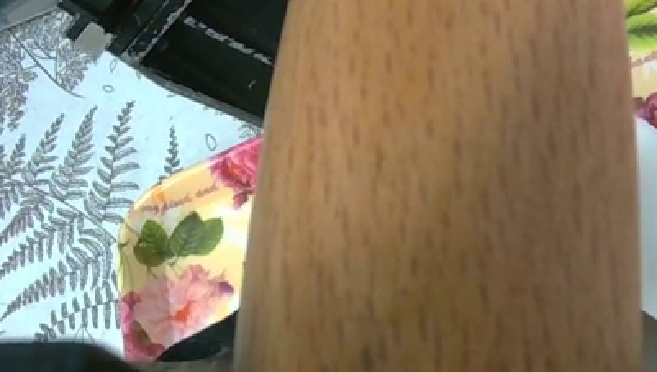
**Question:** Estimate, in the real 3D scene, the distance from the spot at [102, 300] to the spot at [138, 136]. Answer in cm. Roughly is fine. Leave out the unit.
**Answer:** 7

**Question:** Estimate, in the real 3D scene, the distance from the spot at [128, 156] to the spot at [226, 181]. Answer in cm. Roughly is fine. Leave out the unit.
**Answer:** 6

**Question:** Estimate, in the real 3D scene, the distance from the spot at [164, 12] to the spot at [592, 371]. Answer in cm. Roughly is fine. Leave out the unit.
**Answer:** 18

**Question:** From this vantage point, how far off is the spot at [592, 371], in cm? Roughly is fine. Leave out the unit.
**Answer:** 5

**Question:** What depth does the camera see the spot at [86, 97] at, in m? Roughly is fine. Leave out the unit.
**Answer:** 0.34

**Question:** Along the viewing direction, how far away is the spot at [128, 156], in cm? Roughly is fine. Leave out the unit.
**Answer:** 32

